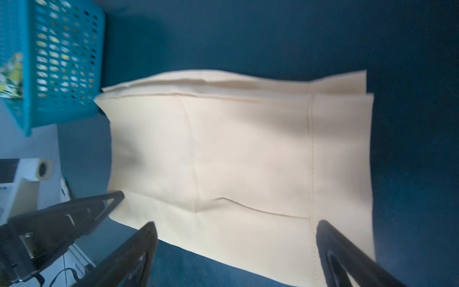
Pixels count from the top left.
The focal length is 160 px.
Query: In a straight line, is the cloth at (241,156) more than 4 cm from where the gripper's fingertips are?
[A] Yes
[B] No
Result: A
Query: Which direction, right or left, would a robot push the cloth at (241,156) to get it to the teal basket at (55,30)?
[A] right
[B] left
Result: B
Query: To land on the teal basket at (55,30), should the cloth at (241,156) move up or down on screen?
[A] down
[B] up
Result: B
